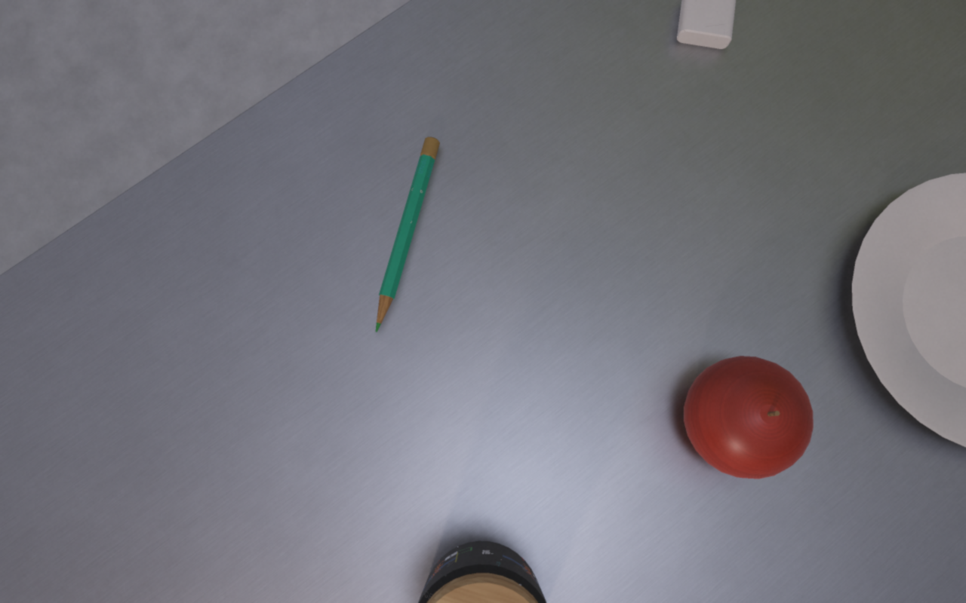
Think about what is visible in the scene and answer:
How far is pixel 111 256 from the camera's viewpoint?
0.460 metres

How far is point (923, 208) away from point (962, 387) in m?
0.118

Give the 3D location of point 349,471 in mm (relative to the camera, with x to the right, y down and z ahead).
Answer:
(-84, 107, 432)

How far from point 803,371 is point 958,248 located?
0.137m

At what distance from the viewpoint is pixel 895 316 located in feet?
1.463

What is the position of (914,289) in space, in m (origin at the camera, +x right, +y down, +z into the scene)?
(0.284, -0.008, 0.453)

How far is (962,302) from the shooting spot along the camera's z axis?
451 millimetres

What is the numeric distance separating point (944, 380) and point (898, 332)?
41 mm

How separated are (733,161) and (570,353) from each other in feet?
0.580

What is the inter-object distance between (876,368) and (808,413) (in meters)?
0.081

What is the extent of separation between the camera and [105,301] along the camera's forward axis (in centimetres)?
45.3

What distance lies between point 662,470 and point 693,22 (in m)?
0.306

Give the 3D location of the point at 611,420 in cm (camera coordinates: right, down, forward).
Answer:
(8.2, 7.6, 43.9)

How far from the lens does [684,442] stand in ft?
1.431

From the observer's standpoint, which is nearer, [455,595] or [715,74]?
[455,595]

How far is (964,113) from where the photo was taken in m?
0.484

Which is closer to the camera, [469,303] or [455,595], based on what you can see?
[455,595]

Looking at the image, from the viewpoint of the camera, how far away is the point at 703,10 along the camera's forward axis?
482 mm

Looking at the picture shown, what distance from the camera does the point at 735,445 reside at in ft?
1.241

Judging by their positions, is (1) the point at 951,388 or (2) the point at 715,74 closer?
(1) the point at 951,388

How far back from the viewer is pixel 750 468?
1.255 ft

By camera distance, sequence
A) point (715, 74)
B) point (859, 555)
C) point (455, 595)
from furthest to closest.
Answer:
point (715, 74)
point (859, 555)
point (455, 595)

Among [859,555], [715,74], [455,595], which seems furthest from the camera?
[715,74]
